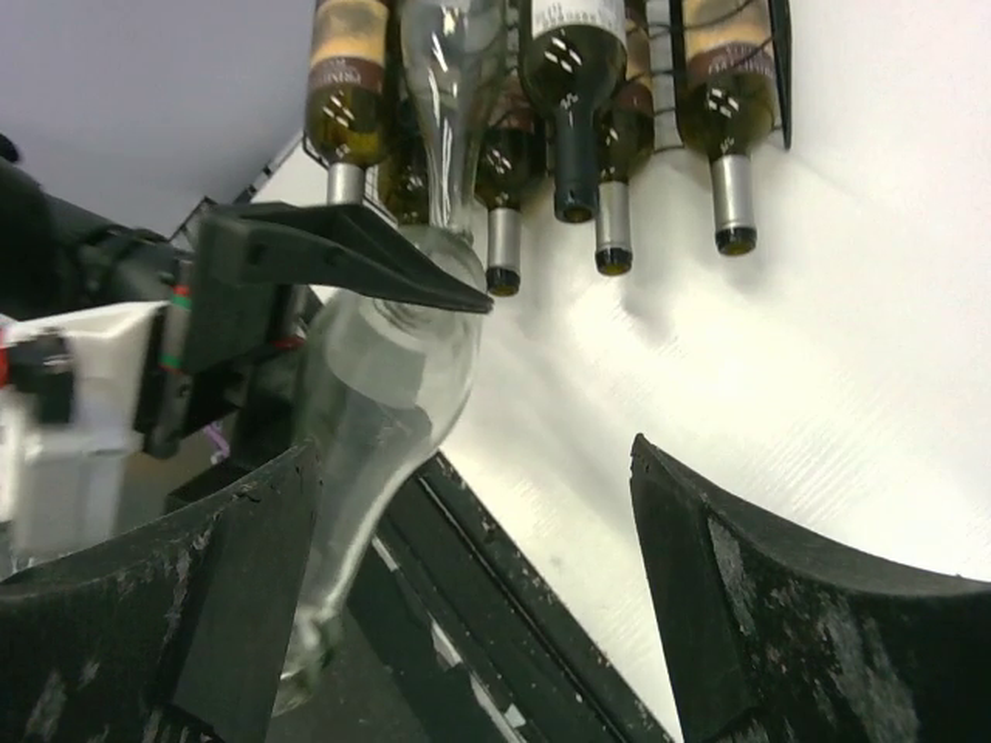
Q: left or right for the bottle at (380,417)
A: left
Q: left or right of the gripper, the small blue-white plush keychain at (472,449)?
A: small blue-white plush keychain not found
